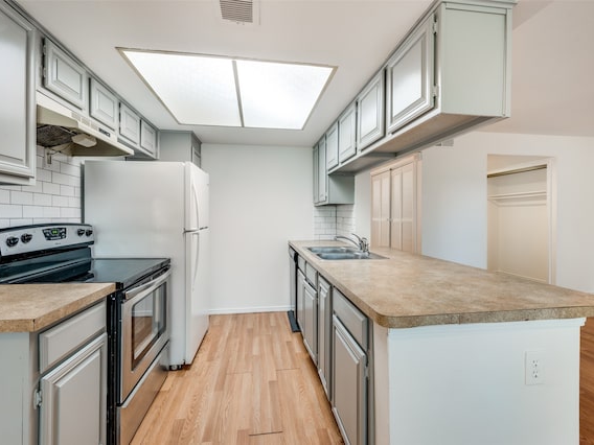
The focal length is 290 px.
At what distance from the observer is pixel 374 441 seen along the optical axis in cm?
116

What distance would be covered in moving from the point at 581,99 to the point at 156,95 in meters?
4.09

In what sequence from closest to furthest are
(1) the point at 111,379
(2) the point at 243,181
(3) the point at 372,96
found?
(1) the point at 111,379 < (3) the point at 372,96 < (2) the point at 243,181

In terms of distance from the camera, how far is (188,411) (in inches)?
73.4

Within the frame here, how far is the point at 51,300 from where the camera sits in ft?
3.64

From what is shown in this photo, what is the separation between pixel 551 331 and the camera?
1.10 metres

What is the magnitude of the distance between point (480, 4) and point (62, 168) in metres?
2.69

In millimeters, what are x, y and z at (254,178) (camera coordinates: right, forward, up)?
(-574, 3851, 601)

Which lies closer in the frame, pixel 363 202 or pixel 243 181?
pixel 363 202

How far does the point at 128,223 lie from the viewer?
2265 mm

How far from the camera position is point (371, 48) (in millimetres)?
1640

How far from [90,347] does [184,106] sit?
6.63 ft

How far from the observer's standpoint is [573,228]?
4.26 m

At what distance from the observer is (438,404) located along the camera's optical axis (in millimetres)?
1054

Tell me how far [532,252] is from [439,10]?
560 centimetres

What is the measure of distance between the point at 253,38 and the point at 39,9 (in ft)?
3.34

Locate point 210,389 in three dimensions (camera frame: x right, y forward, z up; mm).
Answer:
(-636, 2097, -1226)

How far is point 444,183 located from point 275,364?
2.98 m

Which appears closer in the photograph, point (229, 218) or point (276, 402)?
point (276, 402)

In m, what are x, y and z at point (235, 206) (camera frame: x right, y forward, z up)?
(-0.82, 3.81, 0.22)

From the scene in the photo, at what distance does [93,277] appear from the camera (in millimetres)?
1558

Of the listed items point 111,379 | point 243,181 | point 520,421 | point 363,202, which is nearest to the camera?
point 520,421

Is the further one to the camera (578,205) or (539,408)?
(578,205)
